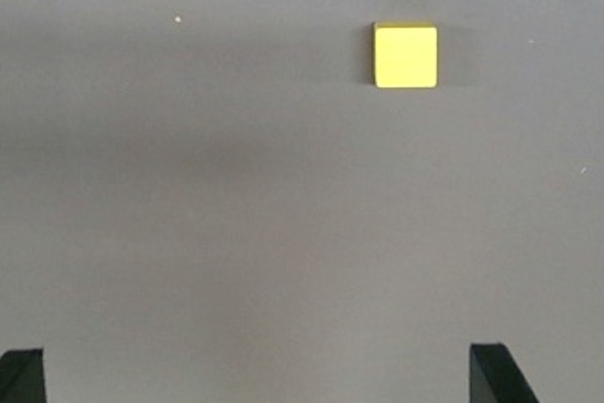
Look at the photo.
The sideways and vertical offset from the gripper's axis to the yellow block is 0.097 m right and 0.051 m up.
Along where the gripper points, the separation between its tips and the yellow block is 0.435 m.
